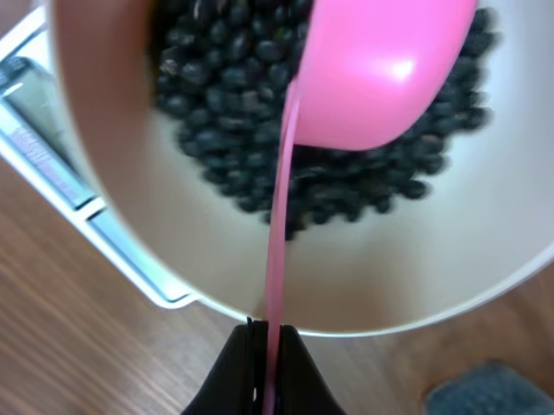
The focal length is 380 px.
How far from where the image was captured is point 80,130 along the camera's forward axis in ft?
0.300

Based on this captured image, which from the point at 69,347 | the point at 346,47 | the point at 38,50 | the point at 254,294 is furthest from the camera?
the point at 69,347

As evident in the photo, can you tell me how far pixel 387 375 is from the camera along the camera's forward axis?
285 millimetres

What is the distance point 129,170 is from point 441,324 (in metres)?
0.248

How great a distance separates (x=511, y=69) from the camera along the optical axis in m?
0.144

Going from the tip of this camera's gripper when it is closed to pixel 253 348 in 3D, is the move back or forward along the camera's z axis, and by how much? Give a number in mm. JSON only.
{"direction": "back", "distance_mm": 17}

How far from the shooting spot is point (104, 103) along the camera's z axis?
10.3cm

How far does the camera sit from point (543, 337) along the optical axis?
29.2 cm

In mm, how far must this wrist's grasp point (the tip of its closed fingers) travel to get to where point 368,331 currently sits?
45

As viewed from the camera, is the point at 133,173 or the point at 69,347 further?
the point at 69,347

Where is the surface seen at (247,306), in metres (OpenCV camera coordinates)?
(-0.009, 0.032, 0.120)

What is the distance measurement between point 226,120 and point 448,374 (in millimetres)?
273

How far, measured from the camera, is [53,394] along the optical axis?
0.250 metres

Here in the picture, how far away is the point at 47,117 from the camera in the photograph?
16.3cm

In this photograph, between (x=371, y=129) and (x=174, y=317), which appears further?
(x=174, y=317)

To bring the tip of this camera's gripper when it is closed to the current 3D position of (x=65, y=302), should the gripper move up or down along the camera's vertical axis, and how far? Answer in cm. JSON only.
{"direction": "down", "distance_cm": 2.3}

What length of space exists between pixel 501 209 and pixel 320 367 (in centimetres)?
18.3

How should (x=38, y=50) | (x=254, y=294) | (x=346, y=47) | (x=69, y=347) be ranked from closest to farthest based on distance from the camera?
(x=346, y=47) → (x=254, y=294) → (x=38, y=50) → (x=69, y=347)

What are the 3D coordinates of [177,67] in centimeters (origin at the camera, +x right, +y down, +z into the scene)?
(-3.4, -4.8, 12.7)

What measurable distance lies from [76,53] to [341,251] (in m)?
0.117

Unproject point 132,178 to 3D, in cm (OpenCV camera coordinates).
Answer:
(-4.3, -0.9, 11.1)

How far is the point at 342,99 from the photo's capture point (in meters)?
0.108

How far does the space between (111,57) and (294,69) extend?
59 mm

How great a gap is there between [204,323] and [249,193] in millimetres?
128

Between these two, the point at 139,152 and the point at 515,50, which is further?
the point at 515,50

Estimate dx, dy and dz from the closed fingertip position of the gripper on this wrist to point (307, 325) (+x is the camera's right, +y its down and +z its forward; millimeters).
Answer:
(13, 4, 28)

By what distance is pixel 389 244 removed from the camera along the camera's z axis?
0.157 meters
